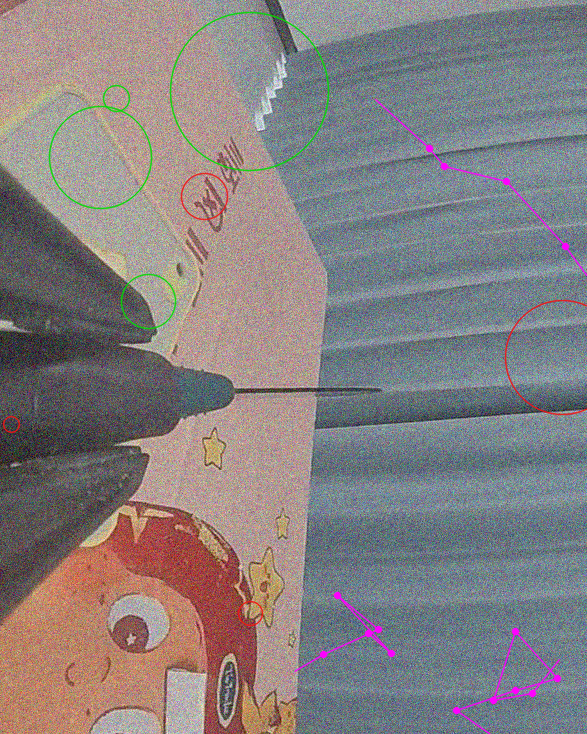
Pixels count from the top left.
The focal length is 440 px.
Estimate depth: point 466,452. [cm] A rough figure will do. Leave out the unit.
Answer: 99
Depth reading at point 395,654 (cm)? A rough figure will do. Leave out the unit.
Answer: 84
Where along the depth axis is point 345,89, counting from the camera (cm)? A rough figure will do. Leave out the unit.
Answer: 232
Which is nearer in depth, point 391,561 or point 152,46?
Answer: point 152,46
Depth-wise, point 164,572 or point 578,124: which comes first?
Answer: point 164,572
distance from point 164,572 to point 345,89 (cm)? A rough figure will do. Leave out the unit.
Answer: 270
